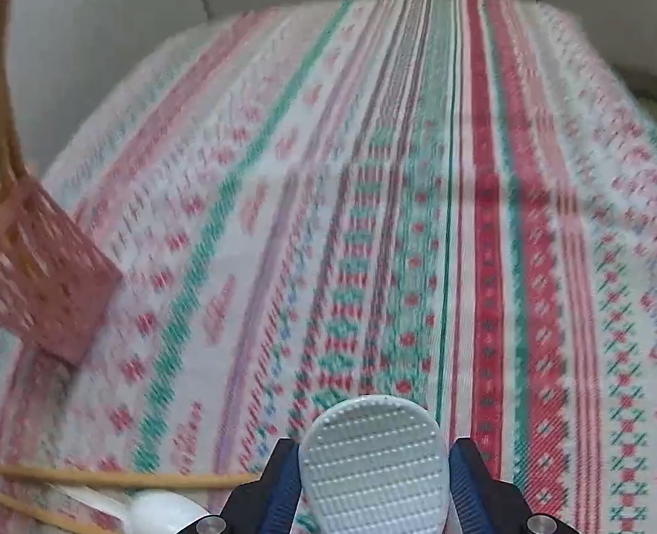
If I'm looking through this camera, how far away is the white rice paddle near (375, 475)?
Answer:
111 millimetres.
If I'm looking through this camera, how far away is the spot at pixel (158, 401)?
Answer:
192 millimetres.
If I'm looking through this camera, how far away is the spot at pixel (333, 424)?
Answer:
120 millimetres.
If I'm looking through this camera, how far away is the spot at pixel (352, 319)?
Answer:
194 millimetres.
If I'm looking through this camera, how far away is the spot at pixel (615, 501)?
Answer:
117 millimetres.
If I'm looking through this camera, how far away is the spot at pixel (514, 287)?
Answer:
185 millimetres.
